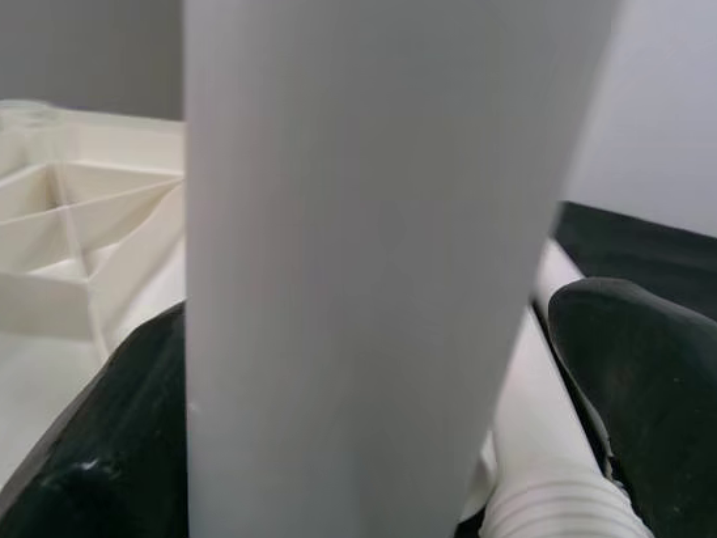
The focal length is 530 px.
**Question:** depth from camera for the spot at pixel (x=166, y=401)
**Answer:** 6.3cm.

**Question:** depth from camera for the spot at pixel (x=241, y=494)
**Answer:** 6.3cm.

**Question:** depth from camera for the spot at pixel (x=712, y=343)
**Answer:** 6.6cm.

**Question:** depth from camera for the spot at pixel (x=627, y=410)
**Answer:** 7.3cm.

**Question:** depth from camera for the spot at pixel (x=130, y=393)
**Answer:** 6.2cm.

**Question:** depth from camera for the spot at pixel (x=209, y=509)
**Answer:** 6.6cm.

